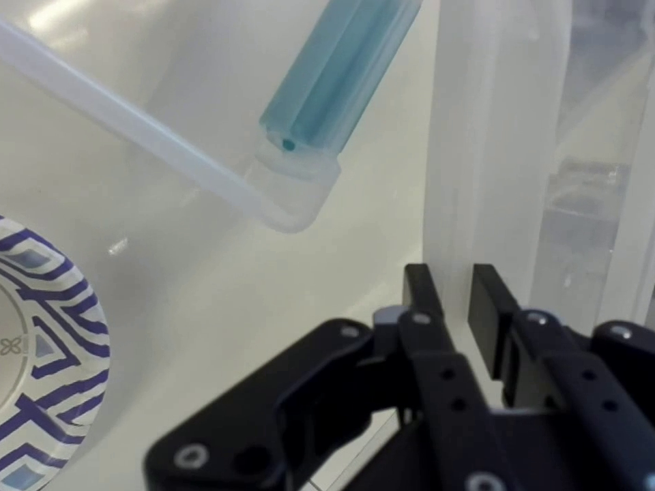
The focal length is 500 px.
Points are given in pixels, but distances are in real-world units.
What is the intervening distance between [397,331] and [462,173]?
0.06 meters

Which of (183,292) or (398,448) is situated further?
(183,292)

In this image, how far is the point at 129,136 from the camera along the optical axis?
0.14 m

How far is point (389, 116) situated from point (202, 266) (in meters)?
0.17

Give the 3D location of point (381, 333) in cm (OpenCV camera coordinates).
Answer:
(1.4, 2.3, 12.8)

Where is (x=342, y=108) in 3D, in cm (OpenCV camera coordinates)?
(0.6, -5.1, 18.8)

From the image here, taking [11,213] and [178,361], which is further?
[178,361]

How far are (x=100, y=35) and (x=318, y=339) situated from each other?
0.20 m

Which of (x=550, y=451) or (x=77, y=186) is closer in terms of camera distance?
(x=550, y=451)

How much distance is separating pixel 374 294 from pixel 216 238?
14.9 cm

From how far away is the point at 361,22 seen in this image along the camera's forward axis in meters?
0.19

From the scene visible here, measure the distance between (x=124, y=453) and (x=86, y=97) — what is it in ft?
0.79

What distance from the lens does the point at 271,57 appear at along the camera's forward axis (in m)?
0.29

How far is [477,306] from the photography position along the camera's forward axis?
15.7 centimetres

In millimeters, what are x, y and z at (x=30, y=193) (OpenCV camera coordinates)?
(-136, -24, 239)

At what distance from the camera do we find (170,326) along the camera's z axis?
29.9 centimetres

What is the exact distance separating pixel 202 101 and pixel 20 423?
0.18m

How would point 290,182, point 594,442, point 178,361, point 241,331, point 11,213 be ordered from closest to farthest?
1. point 594,442
2. point 290,182
3. point 11,213
4. point 178,361
5. point 241,331

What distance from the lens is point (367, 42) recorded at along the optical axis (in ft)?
0.62

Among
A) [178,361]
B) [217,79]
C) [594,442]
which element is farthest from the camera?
[178,361]

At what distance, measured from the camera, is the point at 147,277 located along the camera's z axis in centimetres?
28.4

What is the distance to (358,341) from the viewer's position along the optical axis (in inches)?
4.56

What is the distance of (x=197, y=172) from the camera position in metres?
0.15
